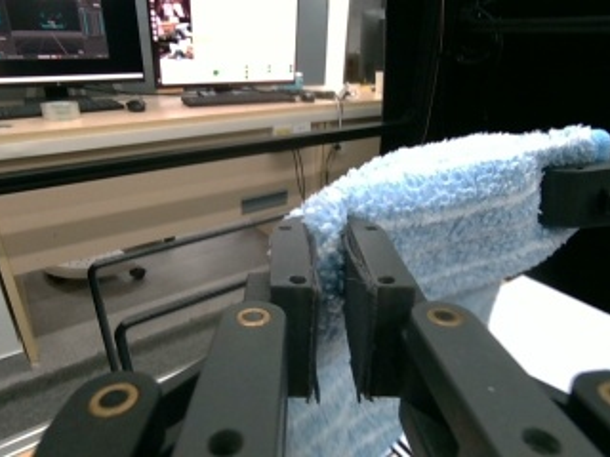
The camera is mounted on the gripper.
Q1. Less than 0.8 metres between the lens and point (29, 136)?
A1. No.

Q2. Would point (82, 221) be more than 3 metres from the camera in this shot?
A2. No.

Q3. Which is more close to camera, point (370, 77) or point (142, 364)?
A3. point (142, 364)

Q4. What's the distance between point (94, 237) and point (142, 364)? [metres] Digits only.
A4. 0.43

Q5. Please compute the straight-line distance between point (267, 324) and point (448, 256). [metres] Digits only.
A5. 0.10

Q6. Which of point (94, 237) and point (448, 256) is at the greater distance from the camera?
A6. point (94, 237)

Q7. Give me the range from the camera to point (267, 324). [metres] Digits only.
A7. 0.07

Q8. For the log: distance between point (370, 77) and point (82, 221)? [metres] Digits only.
A8. 1.74

